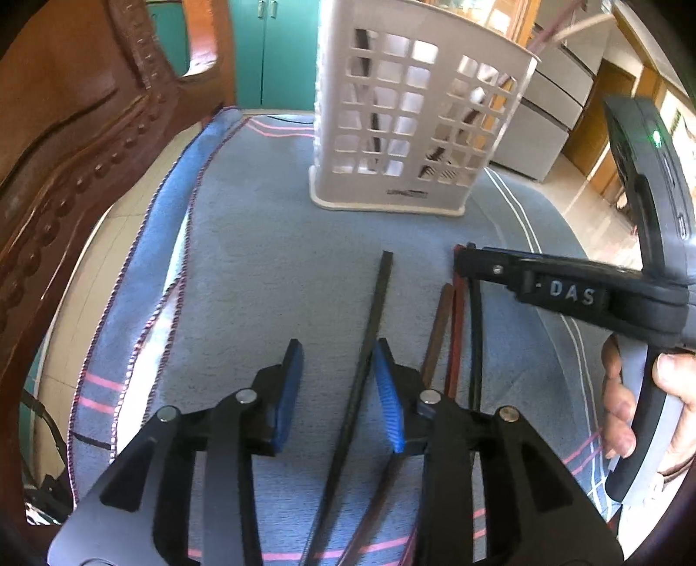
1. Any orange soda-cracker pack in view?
No
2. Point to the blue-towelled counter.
(261, 270)
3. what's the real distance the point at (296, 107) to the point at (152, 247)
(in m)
Approx. 1.398 m
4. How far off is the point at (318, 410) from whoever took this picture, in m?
Approx. 0.114 m
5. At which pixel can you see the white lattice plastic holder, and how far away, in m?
(405, 131), 0.155 m
